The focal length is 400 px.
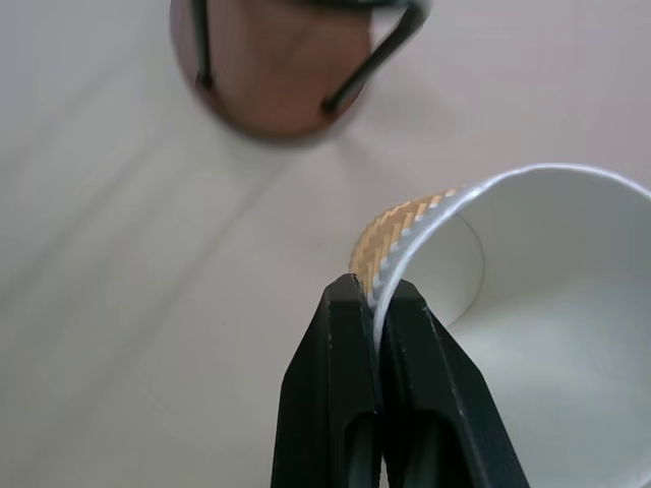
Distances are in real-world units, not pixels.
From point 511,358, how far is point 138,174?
17.7 centimetres

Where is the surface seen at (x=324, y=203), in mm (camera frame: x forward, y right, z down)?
(218, 3, -22)

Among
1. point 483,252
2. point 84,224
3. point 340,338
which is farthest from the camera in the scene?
point 84,224

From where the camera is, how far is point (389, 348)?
0.218 feet

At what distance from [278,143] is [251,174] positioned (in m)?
0.02

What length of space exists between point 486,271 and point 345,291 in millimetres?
82

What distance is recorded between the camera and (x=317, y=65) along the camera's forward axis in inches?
8.40

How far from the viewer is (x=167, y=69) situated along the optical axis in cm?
19.3

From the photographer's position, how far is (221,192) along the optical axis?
0.20 meters

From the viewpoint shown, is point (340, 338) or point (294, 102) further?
point (294, 102)

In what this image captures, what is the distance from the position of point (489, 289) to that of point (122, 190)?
0.17 metres

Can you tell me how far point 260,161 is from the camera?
0.21 metres

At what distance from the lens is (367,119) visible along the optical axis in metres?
0.22

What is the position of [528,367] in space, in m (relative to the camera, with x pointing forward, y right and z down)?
(0.118, 0.062, 0.037)

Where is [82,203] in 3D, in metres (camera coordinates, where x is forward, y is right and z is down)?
(0.188, -0.112, -0.019)

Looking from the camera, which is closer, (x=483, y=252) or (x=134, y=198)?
(x=483, y=252)

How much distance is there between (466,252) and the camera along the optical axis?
0.14 metres

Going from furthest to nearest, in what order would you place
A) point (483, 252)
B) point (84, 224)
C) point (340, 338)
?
point (84, 224) → point (483, 252) → point (340, 338)

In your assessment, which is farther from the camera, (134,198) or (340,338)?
(134,198)

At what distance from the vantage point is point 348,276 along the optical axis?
3.29 inches

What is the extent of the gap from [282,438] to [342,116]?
187 mm

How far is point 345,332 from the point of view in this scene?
6.6 centimetres

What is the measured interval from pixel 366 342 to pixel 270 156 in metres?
0.16
